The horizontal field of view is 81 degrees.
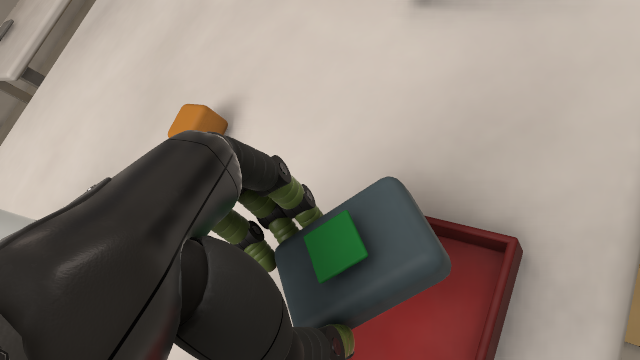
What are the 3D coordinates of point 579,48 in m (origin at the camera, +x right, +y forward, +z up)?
(0.186, 0.269, 0.094)

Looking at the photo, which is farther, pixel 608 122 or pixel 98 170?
pixel 98 170

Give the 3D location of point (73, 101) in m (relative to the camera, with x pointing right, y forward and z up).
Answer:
(-0.540, 0.819, 0.172)

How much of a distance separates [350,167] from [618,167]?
0.19 m

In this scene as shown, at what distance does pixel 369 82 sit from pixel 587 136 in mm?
188

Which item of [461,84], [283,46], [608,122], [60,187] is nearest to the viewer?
[608,122]

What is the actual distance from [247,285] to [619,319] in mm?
212

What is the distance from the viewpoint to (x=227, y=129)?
1.512 feet

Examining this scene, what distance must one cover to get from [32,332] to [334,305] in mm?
125

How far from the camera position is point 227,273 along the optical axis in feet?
0.32

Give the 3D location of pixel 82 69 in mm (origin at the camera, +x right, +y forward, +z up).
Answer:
(-561, 882, 261)

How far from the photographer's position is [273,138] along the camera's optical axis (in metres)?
0.41

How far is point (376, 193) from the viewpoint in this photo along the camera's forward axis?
0.18 meters

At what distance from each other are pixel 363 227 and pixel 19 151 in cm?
100.9

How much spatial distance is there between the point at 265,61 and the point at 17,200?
0.63 meters

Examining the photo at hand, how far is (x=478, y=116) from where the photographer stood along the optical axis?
28.8cm

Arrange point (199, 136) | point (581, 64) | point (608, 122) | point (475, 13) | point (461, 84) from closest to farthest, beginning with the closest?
point (199, 136)
point (608, 122)
point (581, 64)
point (461, 84)
point (475, 13)

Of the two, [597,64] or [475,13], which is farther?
[475,13]

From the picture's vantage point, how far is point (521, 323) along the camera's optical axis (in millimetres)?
218

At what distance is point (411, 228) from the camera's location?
0.17 m

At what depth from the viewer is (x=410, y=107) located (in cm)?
32.7

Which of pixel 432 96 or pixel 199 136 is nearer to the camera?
pixel 199 136

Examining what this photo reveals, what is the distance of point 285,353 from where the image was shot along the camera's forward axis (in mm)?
113
